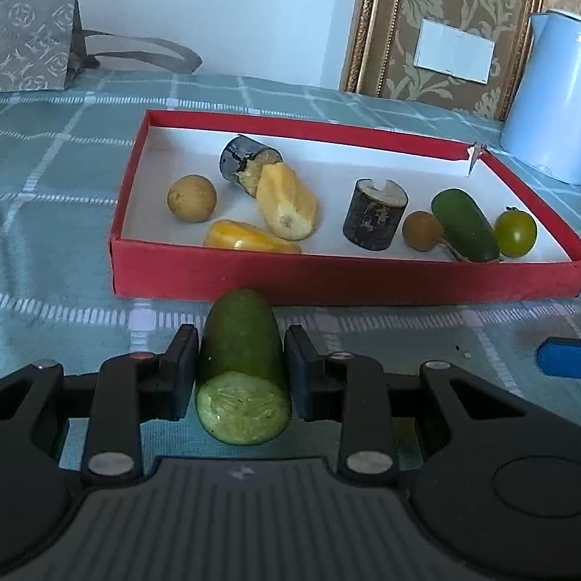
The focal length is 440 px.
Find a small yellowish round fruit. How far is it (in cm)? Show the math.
Pixel: (191, 196)
Endpoints: (166, 198), (216, 198)
Size in the image = 216 - 166 = 50 px
Actual size ~ 3.0 cm
Distance from the camera = focal length * actual size / size in the image = 440 * 3.0 / 50 = 26.4 cm
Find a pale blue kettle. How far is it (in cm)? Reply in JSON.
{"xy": [554, 128], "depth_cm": 48.0}
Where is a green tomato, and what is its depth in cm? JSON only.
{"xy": [515, 228], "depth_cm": 27.3}
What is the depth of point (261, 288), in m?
0.207
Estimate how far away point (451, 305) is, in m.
0.234
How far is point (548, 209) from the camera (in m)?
0.294
